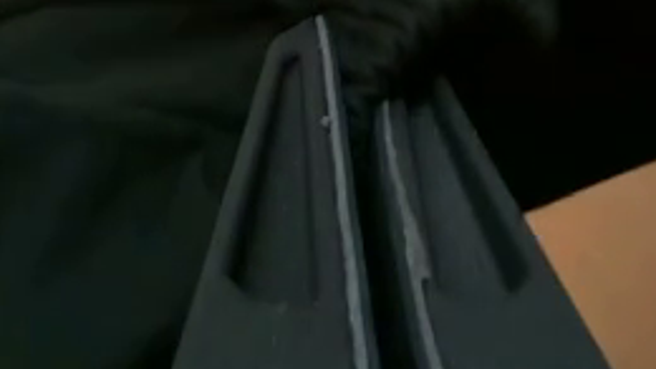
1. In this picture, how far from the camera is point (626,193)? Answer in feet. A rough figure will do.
5
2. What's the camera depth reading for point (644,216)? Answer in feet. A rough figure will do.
5
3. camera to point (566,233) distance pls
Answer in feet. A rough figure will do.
5
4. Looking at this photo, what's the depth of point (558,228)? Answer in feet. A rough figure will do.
5
